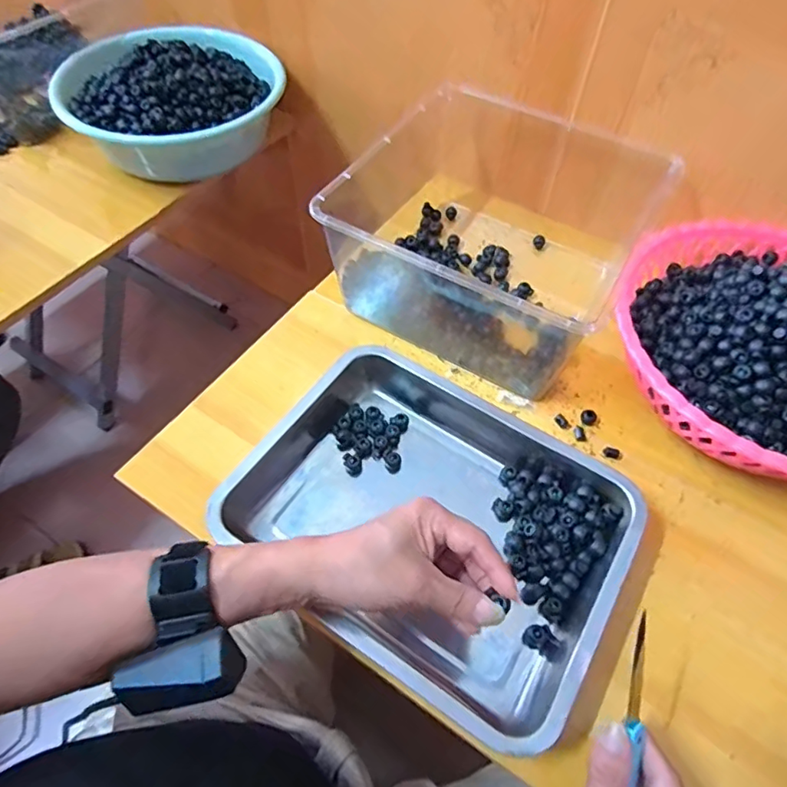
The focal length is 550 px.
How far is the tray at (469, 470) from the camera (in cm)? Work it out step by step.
Opposite edges: (256, 445), (602, 705)
Actual size ≈ 38.1 cm
Apparent size = √((602 − 256)² + (705 − 445)²) = 433 px
Depth = focal length × actual size ÷ apparent size = 550 × 38.1 ÷ 433 = 48.4 cm
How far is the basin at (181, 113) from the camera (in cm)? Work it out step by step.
Opposite edges: (47, 91), (284, 91)
Actual size ≈ 33.5 cm
Apparent size = 284 − 47 = 237 px
Depth = focal length × actual size ÷ apparent size = 550 × 33.5 ÷ 237 = 77.7 cm
